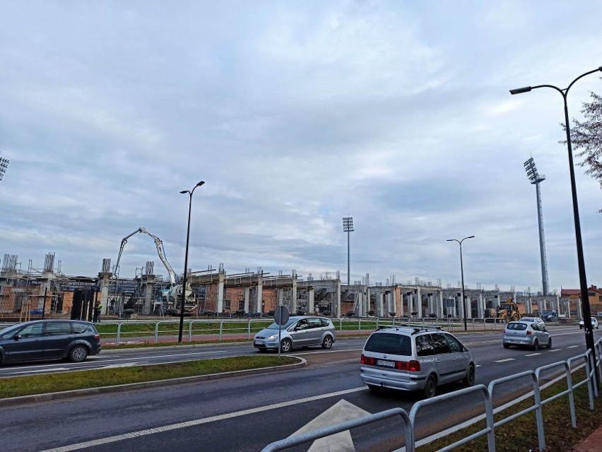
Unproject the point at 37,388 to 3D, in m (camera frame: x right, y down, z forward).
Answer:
(-6.00, 3.71, 10.02)

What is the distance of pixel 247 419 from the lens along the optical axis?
830 centimetres

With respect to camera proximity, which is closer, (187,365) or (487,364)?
(187,365)

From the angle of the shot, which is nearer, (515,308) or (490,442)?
(490,442)

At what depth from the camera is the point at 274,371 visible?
46.8ft

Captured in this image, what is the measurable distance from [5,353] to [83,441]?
1013 centimetres

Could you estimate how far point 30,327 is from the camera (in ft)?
50.6

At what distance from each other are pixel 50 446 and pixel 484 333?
1591 inches

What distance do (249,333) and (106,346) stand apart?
9.42 m

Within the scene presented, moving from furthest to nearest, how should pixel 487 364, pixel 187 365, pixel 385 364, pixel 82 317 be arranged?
pixel 82 317 > pixel 487 364 > pixel 187 365 > pixel 385 364

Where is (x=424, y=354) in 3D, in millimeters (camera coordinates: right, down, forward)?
(2893, 3026, 10320)

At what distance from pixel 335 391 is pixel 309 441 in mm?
8298

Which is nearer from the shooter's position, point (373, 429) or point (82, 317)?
point (373, 429)

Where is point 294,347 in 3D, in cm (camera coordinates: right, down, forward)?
(-31, 566, 2042)

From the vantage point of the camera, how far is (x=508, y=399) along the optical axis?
10.3 m

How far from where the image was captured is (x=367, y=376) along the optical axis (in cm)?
1072

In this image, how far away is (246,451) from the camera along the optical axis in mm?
6508

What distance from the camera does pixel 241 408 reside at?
9117 millimetres

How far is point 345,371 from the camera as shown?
14.4 metres

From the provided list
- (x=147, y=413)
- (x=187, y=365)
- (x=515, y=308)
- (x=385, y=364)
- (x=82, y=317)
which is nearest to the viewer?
(x=147, y=413)

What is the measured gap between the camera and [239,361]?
49.4ft

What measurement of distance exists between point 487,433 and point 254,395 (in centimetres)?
605

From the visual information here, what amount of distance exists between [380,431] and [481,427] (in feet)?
5.92
